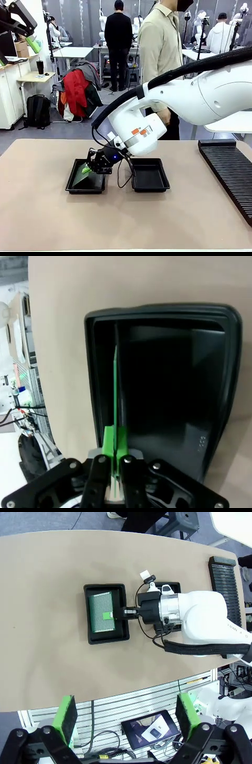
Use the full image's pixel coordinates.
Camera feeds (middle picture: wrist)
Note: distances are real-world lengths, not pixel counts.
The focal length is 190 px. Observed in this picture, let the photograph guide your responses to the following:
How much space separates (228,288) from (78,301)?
0.626 feet

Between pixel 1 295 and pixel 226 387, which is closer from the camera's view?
pixel 226 387

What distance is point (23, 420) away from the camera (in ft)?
6.007

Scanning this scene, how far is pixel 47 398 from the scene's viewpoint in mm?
468

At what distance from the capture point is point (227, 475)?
0.416 ft

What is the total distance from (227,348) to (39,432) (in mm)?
1736

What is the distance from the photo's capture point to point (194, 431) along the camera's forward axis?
144mm

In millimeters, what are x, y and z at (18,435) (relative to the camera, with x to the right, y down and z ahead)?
(-1587, 796, 2386)

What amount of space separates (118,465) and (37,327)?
399 mm

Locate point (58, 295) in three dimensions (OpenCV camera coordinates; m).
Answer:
(-0.108, -0.144, 0.272)

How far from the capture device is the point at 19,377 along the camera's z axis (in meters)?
1.781

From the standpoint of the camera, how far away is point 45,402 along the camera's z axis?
49.5 cm

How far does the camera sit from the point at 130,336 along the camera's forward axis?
17.3 cm

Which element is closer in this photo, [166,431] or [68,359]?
[166,431]

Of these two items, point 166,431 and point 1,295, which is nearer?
point 166,431

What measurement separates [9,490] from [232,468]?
11.140 ft

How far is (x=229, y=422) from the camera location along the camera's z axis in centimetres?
12.0

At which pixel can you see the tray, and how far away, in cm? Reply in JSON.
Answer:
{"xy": [231, 360], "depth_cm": 8.3}
